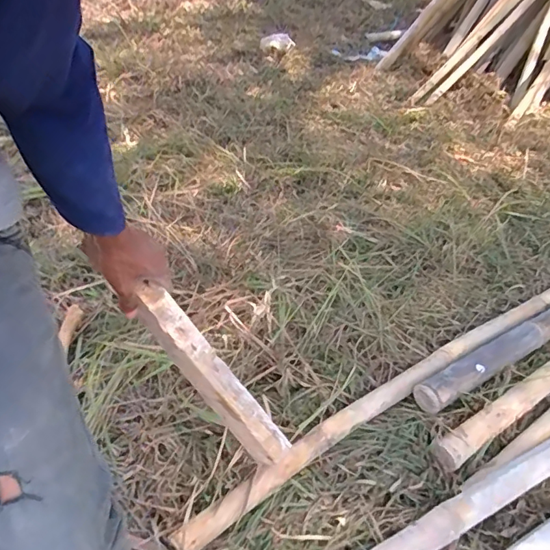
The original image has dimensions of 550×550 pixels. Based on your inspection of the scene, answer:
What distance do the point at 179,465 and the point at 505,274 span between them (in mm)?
1124

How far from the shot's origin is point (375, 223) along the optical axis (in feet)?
5.367

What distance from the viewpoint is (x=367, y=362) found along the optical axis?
1240 mm

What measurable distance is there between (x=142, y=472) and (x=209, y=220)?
854 millimetres

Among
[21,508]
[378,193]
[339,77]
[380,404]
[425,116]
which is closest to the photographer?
[21,508]

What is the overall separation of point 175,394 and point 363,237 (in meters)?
0.840

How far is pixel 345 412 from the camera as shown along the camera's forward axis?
3.715 feet

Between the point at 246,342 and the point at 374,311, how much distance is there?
1.204ft

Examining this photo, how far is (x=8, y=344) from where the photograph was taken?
427mm

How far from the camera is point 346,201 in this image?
1790mm

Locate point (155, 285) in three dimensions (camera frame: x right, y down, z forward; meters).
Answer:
(-0.158, 0.013, 0.660)

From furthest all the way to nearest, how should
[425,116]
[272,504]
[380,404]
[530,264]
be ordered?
[425,116] > [530,264] > [380,404] > [272,504]

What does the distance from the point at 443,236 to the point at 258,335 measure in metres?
0.740

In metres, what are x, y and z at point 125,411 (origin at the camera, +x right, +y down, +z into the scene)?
(-0.329, 0.303, 1.099)

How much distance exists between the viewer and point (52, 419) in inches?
17.63

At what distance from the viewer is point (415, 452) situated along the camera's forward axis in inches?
41.95

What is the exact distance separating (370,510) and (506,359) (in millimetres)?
534

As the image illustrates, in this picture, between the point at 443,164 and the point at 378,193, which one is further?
the point at 443,164

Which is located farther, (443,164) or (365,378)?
(443,164)

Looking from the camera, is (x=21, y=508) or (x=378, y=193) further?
(x=378, y=193)

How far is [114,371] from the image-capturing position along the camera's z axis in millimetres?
1171

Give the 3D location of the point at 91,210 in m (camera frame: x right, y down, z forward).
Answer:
(-0.196, -0.069, 0.536)

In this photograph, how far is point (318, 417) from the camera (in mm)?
1139
